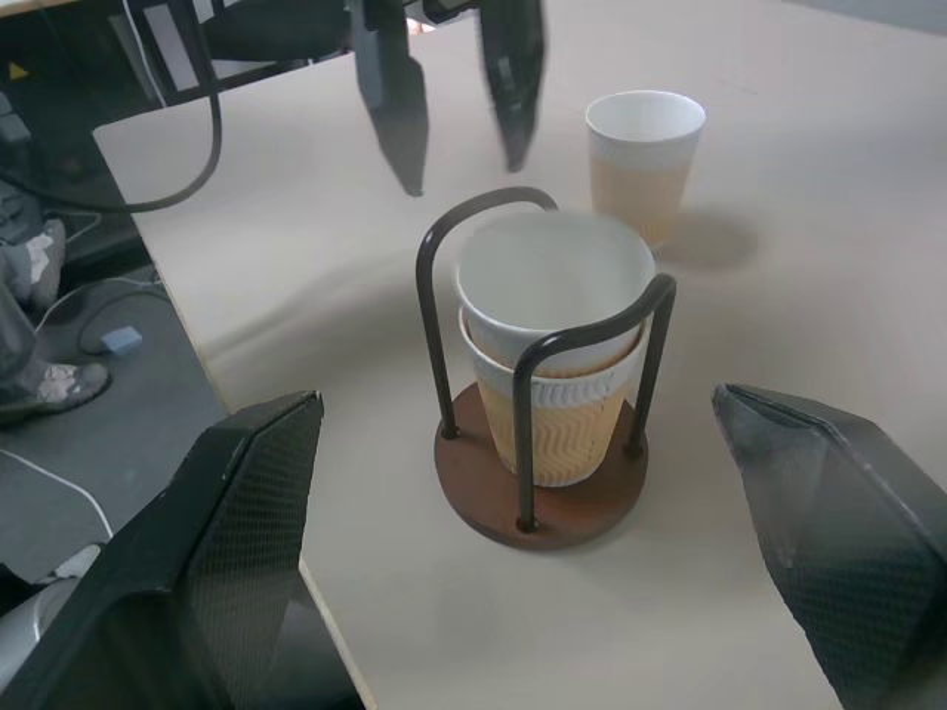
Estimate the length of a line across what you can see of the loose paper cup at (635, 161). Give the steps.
Real size ≈ 6.7 cm
Opposite edges: (589, 148), (687, 177)
Apparent size = √((687 − 589)² + (177 − 148)²) = 102 px
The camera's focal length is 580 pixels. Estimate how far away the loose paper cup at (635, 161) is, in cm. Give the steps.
Depth = focal length × real size / apparent size = 580 × 6.7 / 102 = 38.1 cm
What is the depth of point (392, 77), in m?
0.20
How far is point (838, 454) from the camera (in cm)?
7.0
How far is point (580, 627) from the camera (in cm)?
23.7
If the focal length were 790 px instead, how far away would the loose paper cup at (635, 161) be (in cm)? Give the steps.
Depth = focal length × real size / apparent size = 790 × 6.7 / 102 = 51.9 cm
